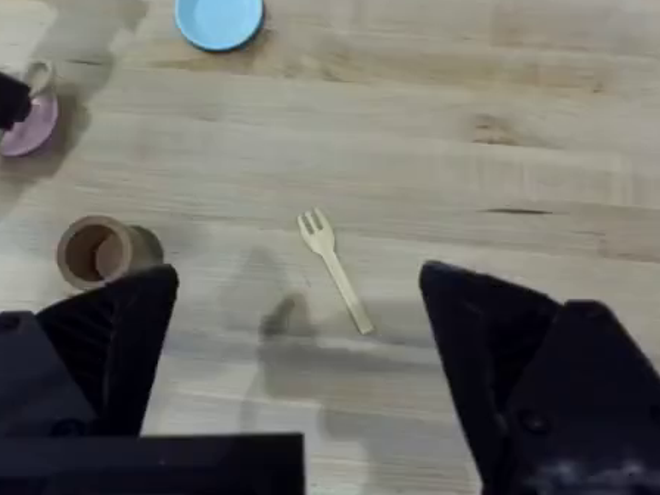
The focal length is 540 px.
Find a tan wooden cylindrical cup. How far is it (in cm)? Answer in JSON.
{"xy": [95, 251], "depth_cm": 43.1}
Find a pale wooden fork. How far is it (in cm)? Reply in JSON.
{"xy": [336, 270], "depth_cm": 44.9}
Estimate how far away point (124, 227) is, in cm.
40.8
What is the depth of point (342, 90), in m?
0.477
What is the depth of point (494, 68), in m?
0.475
